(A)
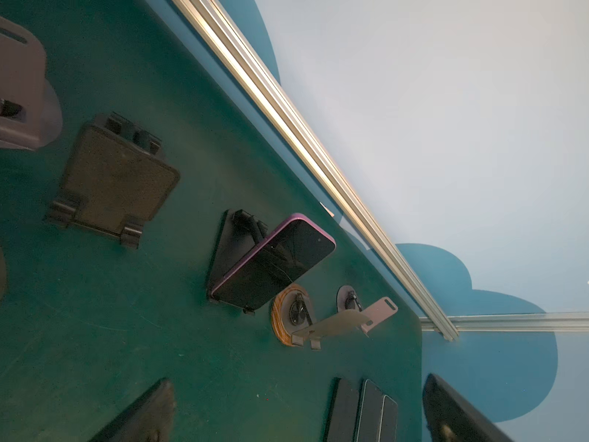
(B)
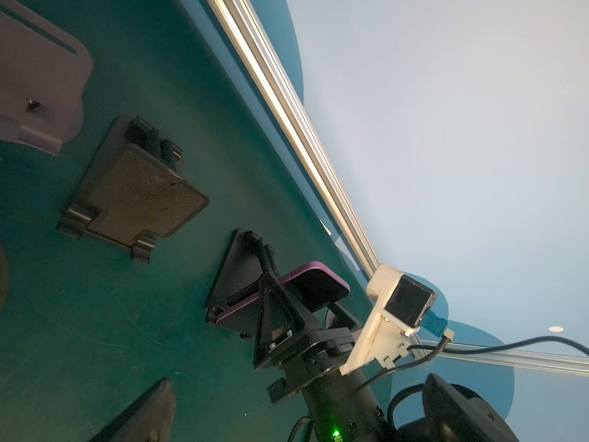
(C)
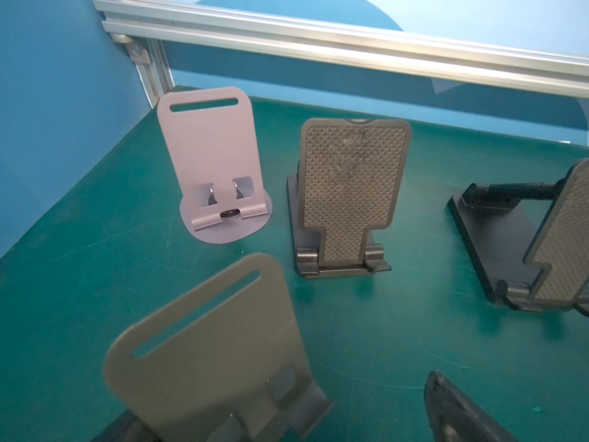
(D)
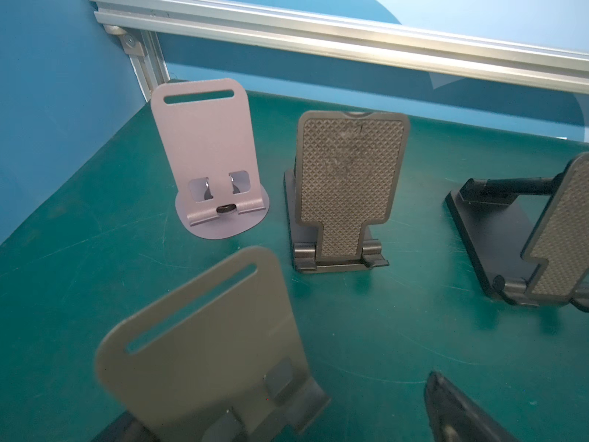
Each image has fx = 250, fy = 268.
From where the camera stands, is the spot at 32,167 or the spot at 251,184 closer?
The spot at 251,184
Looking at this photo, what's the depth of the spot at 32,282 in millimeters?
178 millimetres
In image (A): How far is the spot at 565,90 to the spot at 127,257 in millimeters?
523 millimetres
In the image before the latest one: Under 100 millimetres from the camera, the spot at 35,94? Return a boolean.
False
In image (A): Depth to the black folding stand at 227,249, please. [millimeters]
331 millimetres
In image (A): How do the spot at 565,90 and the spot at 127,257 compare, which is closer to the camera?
The spot at 127,257
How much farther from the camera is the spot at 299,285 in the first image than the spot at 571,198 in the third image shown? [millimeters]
268 millimetres
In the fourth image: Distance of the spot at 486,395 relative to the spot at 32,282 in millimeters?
318 millimetres
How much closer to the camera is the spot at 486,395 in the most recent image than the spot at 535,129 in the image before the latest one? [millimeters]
206 millimetres
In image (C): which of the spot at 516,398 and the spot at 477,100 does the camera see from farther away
The spot at 477,100
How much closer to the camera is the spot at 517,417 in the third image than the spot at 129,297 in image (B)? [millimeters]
95 millimetres
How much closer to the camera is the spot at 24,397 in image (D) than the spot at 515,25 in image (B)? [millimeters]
123 millimetres
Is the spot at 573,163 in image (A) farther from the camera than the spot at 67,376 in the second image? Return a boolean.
True
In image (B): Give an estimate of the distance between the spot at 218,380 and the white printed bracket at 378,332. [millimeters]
215 millimetres
